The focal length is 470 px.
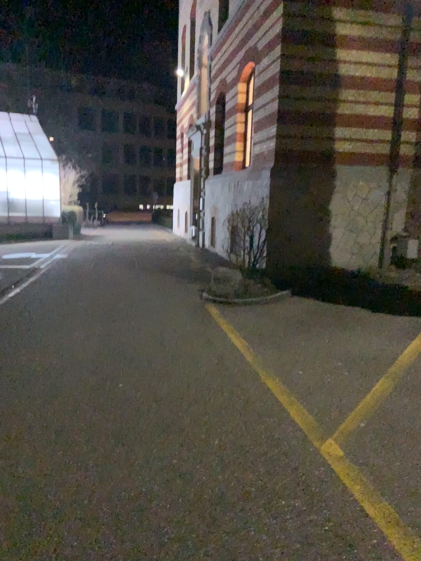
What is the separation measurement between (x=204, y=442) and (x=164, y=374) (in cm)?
132

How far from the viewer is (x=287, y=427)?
3.28 metres

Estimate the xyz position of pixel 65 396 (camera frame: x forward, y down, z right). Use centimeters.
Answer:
(384, 101, -118)

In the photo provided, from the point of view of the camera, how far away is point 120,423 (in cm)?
337

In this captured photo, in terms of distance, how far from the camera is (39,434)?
3.22 meters

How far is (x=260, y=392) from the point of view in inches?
153

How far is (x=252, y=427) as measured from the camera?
3.29m

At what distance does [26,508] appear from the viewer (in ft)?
7.94

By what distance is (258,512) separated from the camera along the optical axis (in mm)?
2371

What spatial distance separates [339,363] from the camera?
4531mm

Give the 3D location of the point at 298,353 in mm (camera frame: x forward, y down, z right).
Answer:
(4871, 821, 926)

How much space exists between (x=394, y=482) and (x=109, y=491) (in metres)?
1.59

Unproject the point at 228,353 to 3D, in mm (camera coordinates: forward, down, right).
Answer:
(4965, 837, 196)

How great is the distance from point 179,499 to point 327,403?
1626 millimetres

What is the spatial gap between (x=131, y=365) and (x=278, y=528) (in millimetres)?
2563

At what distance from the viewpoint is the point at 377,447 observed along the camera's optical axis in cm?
303
